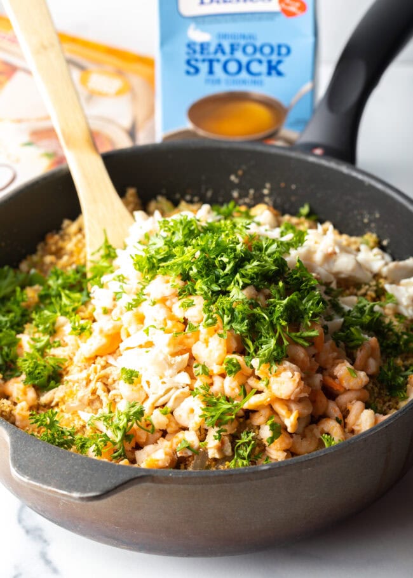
Query: Estimate the real-world distance between the spot at (311, 390) and the cooked shrimp at (288, 382). Answer in millimetres.
Result: 43 millimeters
Query: I want to know how far the spot at (230, 349) is from the camera. Answer in millimetres.
Result: 780 millimeters
Query: Which would the camera see as farther away: the spot at (82, 432) or the spot at (295, 159)?
Result: The spot at (295, 159)
Query: Depth reading at the cooked shrimp at (288, 382)? Answer in millimetres.
Result: 758 millimeters
Query: What is the depth value of the spot at (311, 390)? Answer in millimetres.
Result: 796 millimeters
